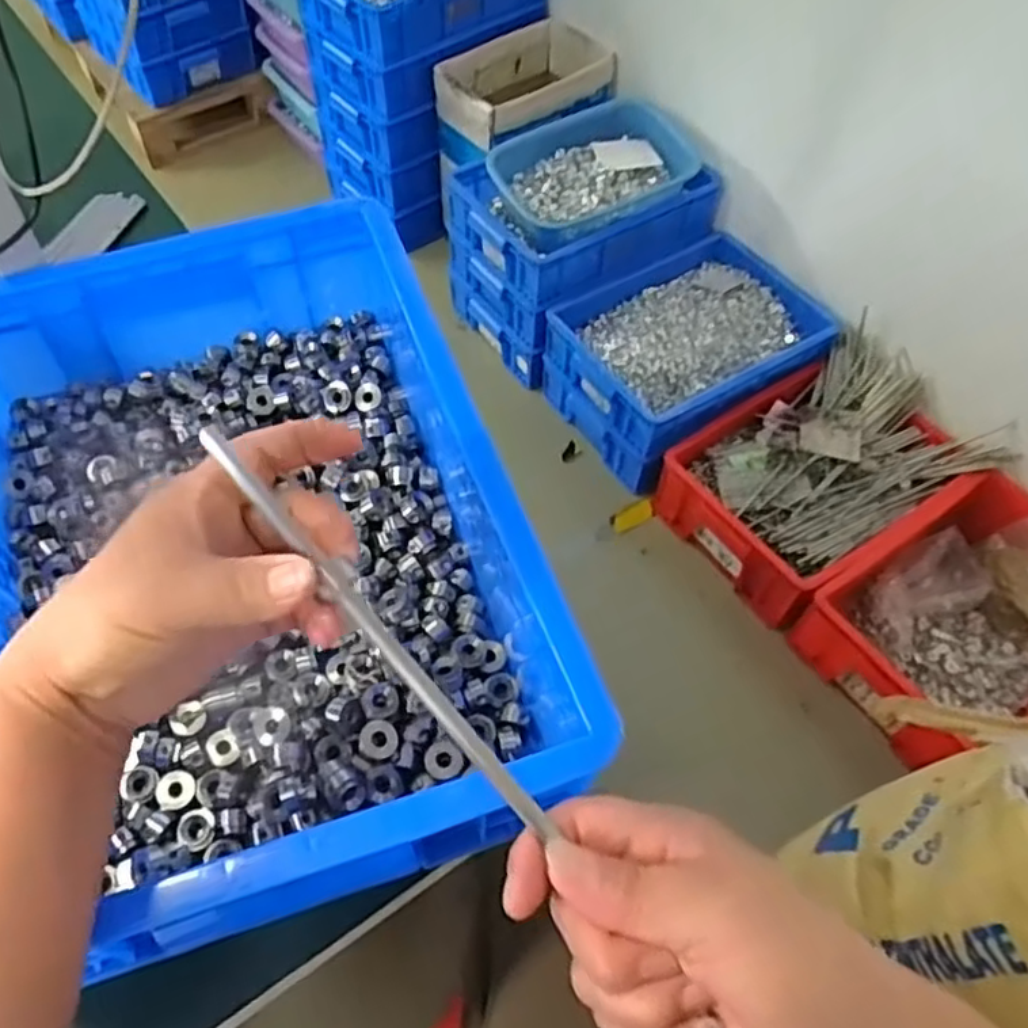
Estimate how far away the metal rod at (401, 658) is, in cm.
30.3
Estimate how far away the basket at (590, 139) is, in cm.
153.3
